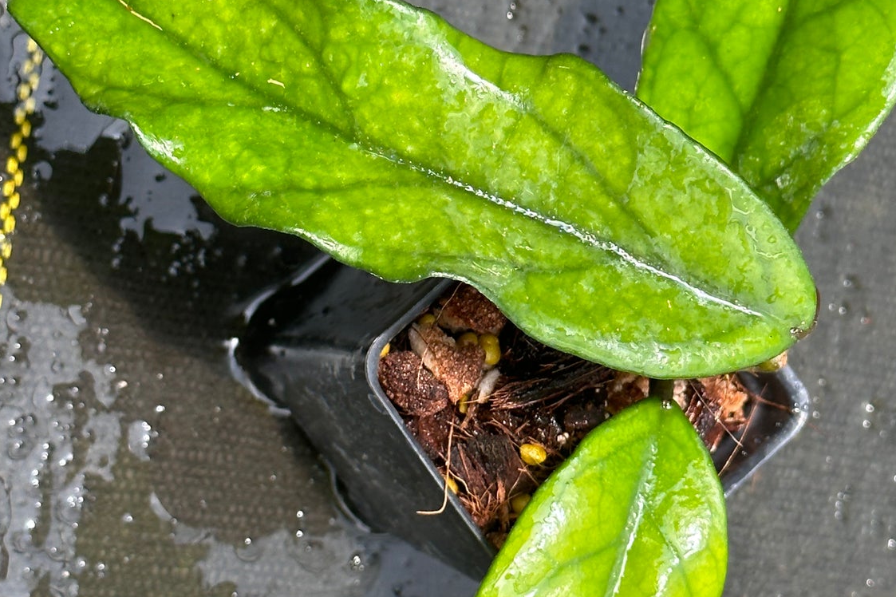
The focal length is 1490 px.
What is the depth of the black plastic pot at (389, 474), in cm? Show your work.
Endpoints: (248, 305), (785, 442)
Actual size ≈ 12.2 cm
Apparent size = √((785 − 248)² + (442 − 305)²) = 554 px
Depth = focal length × actual size / apparent size = 1490 × 12.2 / 554 = 32.8 cm
